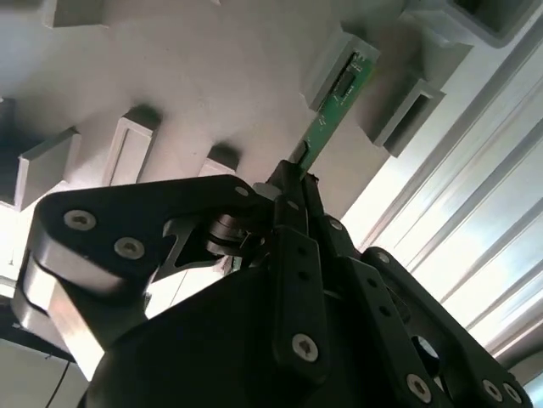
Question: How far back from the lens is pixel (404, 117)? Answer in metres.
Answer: 0.159 metres.

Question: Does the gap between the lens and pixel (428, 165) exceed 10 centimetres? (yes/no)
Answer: Yes.

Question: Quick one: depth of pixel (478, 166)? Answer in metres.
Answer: 0.196 metres.

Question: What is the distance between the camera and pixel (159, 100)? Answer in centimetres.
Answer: 17.5 centimetres.

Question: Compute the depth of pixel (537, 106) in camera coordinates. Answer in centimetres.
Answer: 17.7 centimetres.

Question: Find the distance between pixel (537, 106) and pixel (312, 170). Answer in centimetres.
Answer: 12.4 centimetres.

